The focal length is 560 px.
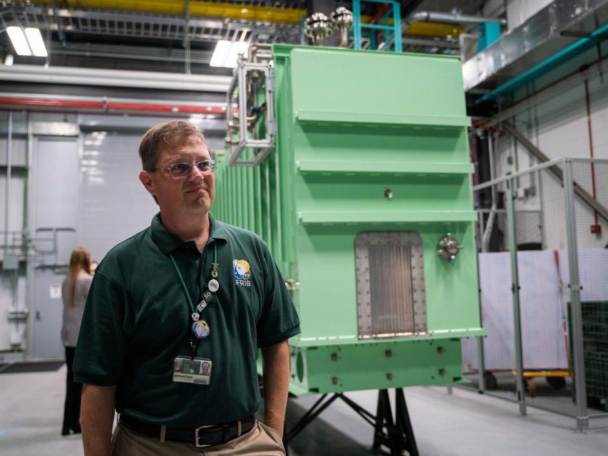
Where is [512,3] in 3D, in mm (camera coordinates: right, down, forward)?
(3572, -3833, 9582)

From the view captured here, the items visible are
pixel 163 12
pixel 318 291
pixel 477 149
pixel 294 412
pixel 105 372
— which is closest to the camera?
pixel 105 372

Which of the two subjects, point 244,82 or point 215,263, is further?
point 244,82

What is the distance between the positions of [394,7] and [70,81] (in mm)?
6014

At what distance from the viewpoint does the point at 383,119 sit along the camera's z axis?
13.8 feet

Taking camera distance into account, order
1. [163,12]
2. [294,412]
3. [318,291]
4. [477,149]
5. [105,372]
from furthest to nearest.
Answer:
1. [477,149]
2. [163,12]
3. [294,412]
4. [318,291]
5. [105,372]

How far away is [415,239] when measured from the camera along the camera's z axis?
4.31m

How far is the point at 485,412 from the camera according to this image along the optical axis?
22.1 ft

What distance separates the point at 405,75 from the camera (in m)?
4.37

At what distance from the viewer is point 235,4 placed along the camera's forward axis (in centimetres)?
974

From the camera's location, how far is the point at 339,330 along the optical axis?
4090mm

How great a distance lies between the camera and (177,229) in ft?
6.68

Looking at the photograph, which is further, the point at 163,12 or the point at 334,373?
the point at 163,12

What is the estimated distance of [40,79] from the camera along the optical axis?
1042 cm

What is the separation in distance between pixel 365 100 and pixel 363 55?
0.36m

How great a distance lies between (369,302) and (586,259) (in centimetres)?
408

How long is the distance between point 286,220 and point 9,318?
1090cm

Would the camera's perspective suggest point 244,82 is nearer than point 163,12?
Yes

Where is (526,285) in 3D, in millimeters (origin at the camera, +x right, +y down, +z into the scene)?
(2955, 762, 7441)

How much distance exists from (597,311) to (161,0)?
801 cm

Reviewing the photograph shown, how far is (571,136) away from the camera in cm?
915

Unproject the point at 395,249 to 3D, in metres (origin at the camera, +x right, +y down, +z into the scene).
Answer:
(0.70, 0.16, 4.29)

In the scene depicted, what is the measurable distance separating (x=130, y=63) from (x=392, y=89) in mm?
10735
